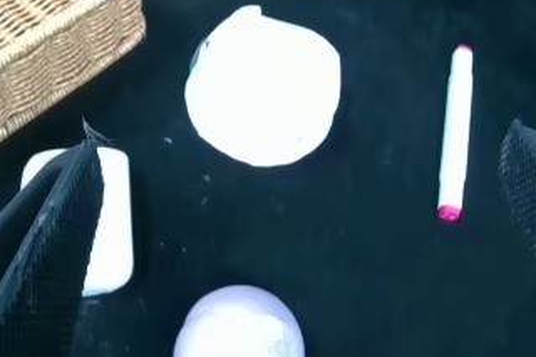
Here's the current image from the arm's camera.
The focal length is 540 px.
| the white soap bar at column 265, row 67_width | 0.100 m. |
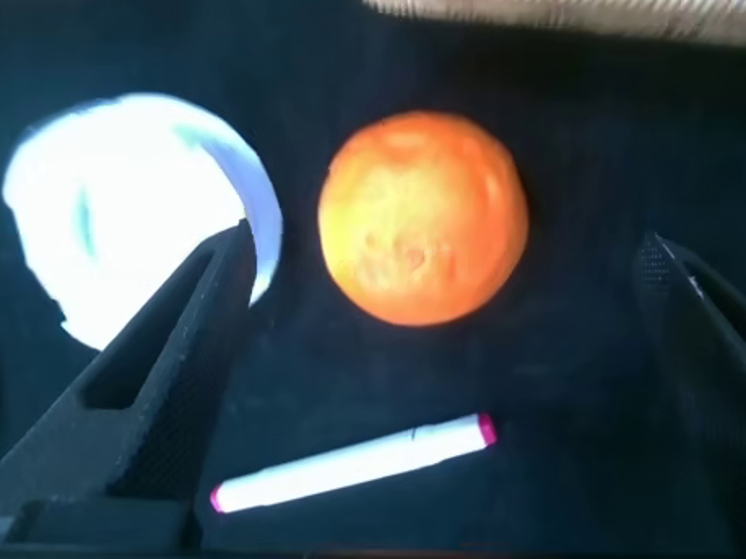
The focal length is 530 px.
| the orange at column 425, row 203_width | 0.066 m. |
